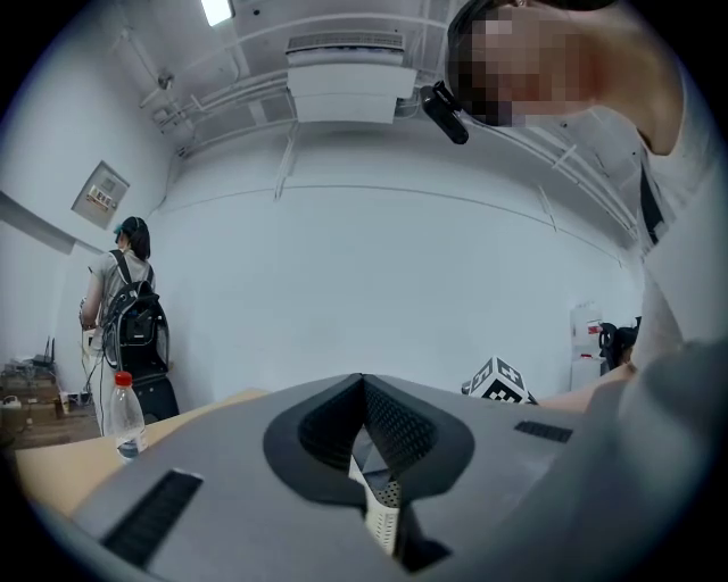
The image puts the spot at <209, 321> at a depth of 92.5 cm.
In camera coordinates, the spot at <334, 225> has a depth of 109.6 cm.
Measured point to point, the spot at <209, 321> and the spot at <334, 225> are 107.9 cm apart.
